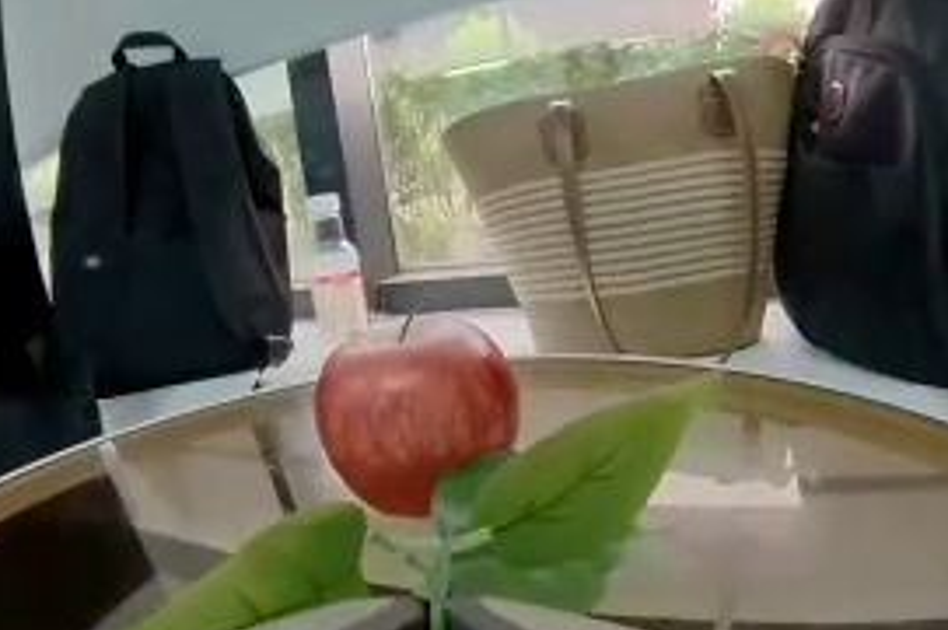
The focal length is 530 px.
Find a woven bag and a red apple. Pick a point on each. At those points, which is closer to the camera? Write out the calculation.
Woven bag: at (617, 222), depth ≈ 47.4 cm
Red apple: at (418, 411), depth ≈ 18.6 cm
Comparison: 18.6 < 47.4
Closer to the camera: red apple
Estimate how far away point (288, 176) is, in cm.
80.7
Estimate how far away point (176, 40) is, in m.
0.760
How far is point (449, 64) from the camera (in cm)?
70.1
